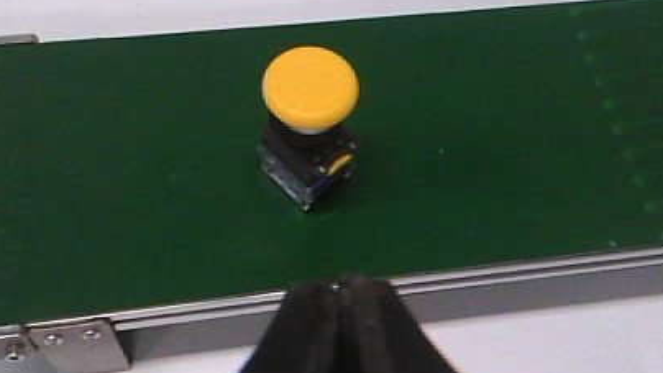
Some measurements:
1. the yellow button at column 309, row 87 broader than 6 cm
nope
